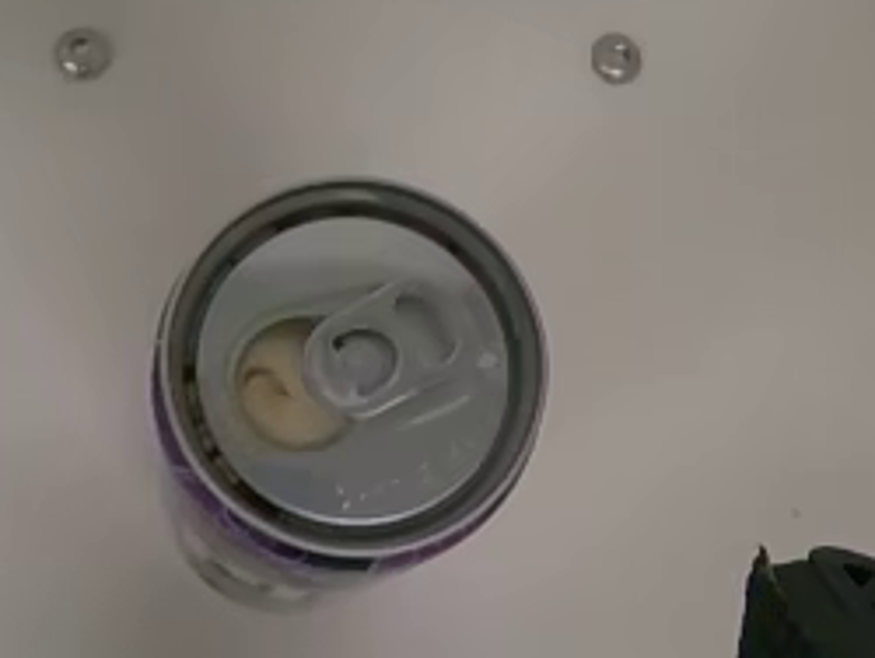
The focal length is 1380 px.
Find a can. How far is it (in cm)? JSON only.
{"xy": [348, 383], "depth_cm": 19.2}
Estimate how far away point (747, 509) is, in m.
0.35
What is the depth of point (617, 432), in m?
0.35
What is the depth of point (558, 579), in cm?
34.6
